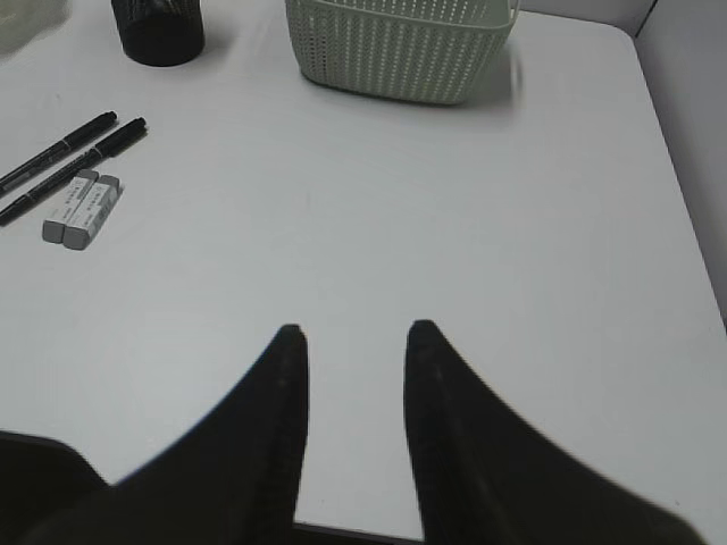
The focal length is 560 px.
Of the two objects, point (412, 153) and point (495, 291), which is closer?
point (495, 291)

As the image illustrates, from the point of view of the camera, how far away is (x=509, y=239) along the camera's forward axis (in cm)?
41.7

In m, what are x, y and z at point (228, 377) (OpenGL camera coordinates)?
(-0.081, -0.075, -0.333)

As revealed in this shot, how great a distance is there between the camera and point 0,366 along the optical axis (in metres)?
0.325

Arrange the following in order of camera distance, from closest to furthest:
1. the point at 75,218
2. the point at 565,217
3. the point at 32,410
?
1. the point at 32,410
2. the point at 75,218
3. the point at 565,217

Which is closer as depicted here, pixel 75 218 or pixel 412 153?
pixel 75 218

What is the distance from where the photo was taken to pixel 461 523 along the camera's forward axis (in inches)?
2.84

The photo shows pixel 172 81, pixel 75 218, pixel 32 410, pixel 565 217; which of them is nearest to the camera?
pixel 32 410

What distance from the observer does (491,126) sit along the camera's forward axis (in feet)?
1.621

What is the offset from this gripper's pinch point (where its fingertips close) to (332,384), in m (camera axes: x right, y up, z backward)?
(-0.019, -0.055, -0.216)

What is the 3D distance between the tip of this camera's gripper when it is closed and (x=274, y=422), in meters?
0.043

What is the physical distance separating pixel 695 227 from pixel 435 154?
0.727ft

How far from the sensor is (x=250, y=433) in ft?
0.253

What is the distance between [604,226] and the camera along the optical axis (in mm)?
435

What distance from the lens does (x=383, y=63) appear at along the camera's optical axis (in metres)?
0.469

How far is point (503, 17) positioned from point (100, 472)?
453 mm

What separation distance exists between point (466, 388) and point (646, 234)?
0.400 m

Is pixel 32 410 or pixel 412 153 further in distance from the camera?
pixel 412 153

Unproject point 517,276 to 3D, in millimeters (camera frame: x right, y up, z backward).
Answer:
(108, -18, -397)

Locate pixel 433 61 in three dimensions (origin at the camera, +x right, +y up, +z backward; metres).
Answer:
(0.056, 0.157, -0.463)

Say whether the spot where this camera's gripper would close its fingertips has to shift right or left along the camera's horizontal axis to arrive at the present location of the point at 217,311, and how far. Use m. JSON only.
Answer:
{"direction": "left", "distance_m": 0.094}

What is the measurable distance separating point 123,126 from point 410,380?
416mm

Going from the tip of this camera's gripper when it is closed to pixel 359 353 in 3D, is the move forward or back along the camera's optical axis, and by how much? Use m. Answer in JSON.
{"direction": "forward", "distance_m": 0.229}

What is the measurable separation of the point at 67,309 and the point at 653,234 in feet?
1.378

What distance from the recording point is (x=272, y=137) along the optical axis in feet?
1.504

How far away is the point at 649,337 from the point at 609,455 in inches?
3.65

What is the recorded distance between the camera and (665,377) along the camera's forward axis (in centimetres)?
36.2
